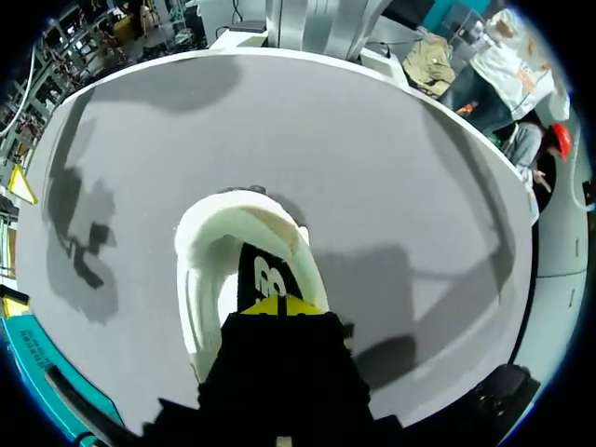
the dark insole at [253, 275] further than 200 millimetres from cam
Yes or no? No
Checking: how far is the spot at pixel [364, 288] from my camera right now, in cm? 18.0 centimetres
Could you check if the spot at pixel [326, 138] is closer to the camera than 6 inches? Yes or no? No
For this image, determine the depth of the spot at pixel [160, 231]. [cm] 17.0 centimetres
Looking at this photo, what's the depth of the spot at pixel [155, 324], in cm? 15.1 centimetres
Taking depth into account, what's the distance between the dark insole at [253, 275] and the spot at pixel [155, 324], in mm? 152 millimetres
